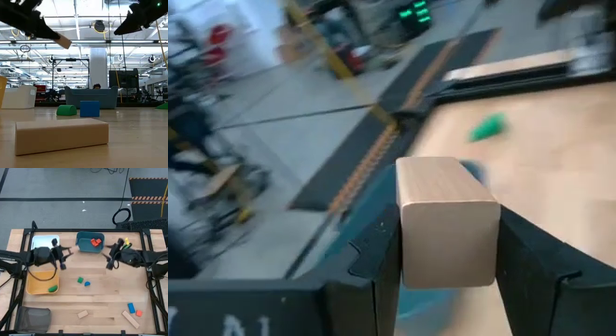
**Camera distance of the plain tan block at (x=446, y=221) in meters? Reply in plain English.**
The plain tan block at (x=446, y=221) appears at a camera distance of 0.09 metres.

**Camera distance of the spot at pixel (x=399, y=18) in meters? Reply in plain English.**
The spot at pixel (x=399, y=18) appears at a camera distance of 4.37 metres.

**Camera distance of the spot at pixel (x=416, y=36) in meters? Reply in plain English.**
The spot at pixel (x=416, y=36) appears at a camera distance of 4.45 metres.

**Camera distance of the spot at pixel (x=449, y=176) in meters? Reply in plain English.**
The spot at pixel (x=449, y=176) appears at a camera distance of 0.11 metres.

**Camera distance of the spot at pixel (x=579, y=91) in meters? Reply in plain English.**
The spot at pixel (x=579, y=91) appears at a camera distance of 0.51 metres.

